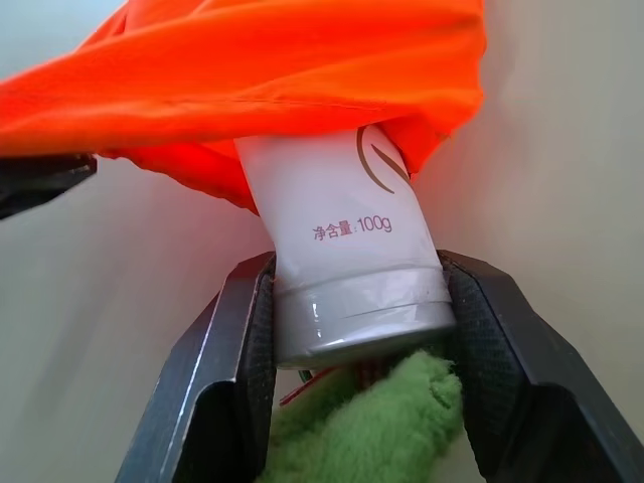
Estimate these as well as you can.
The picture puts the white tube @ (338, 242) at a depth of 8.1 cm.
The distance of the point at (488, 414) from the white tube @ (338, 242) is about 4.0 cm.
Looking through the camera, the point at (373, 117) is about 8.8 cm away.
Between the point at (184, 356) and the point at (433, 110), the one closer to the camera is the point at (184, 356).
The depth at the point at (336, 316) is 7.4 cm.
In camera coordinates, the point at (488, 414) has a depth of 6.4 cm.
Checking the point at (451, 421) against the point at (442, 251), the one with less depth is the point at (451, 421).
